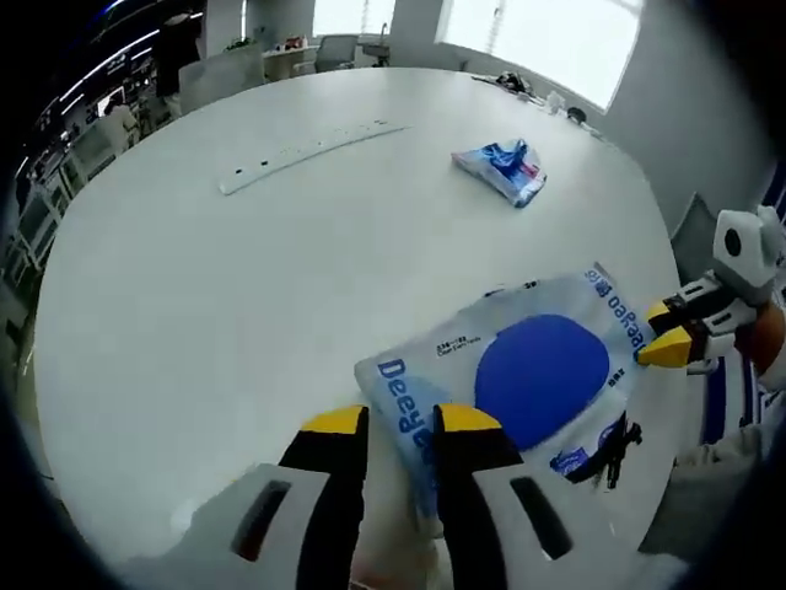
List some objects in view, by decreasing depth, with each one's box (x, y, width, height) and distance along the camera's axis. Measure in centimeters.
1. small blue white packet: [452, 139, 95, 70]; 28.7 cm
2. white plastic strip: [219, 119, 189, 76]; 23.2 cm

